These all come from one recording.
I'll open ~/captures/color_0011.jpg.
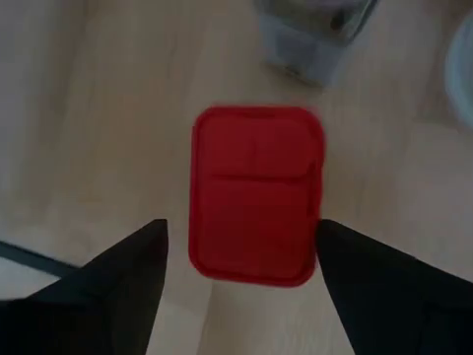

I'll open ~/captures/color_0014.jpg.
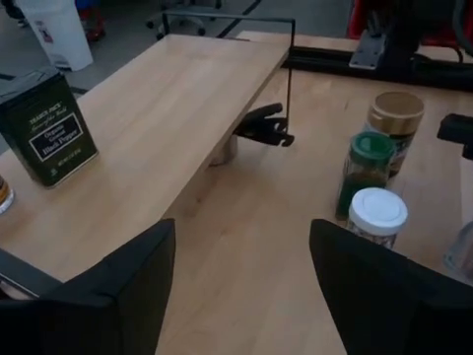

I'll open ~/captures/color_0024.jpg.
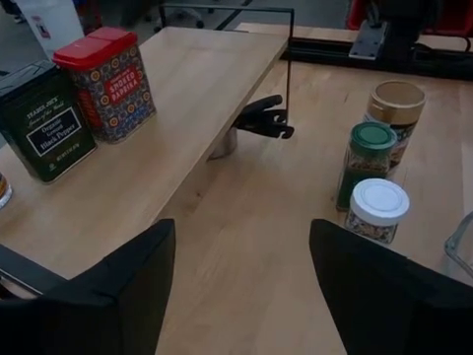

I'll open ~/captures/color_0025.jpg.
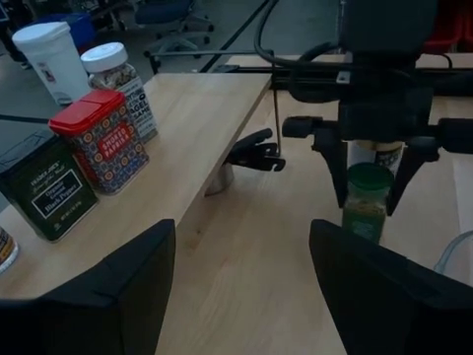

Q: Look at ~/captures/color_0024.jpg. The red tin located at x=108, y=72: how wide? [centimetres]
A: 6.6
